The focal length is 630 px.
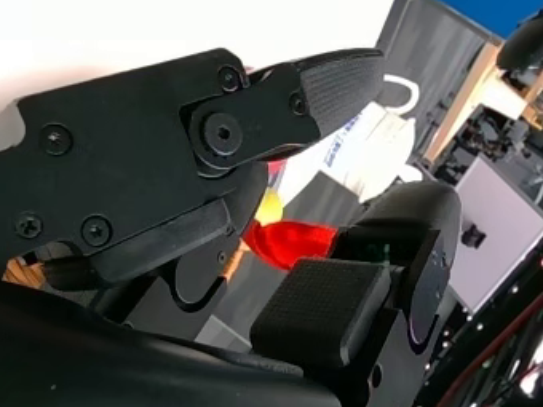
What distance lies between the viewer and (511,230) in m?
1.576

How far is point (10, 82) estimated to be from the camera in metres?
0.291

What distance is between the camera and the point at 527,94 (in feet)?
4.599

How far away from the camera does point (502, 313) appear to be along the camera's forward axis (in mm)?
4889

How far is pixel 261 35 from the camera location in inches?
19.37

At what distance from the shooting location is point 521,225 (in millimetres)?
1561

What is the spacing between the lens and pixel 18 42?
0.281 m

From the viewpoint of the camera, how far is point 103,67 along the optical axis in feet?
1.132

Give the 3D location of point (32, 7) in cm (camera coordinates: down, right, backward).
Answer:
(-8.1, -9.8, -27.5)

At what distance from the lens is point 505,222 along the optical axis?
1583mm

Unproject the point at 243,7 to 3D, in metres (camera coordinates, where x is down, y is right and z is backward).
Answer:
(-0.134, -0.018, -0.439)
